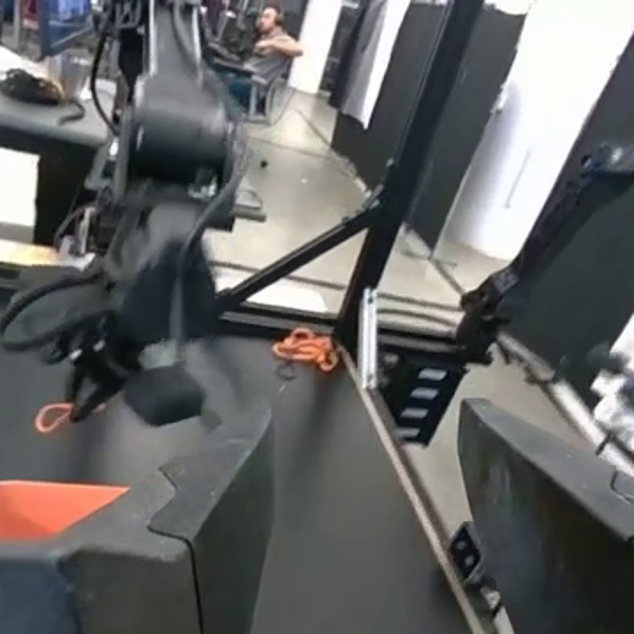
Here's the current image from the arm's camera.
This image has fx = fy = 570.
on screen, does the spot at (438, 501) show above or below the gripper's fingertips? Below
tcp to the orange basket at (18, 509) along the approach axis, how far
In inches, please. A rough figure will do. 10 in
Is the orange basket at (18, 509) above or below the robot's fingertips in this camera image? Below
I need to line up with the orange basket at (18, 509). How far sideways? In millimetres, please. Left 242 mm
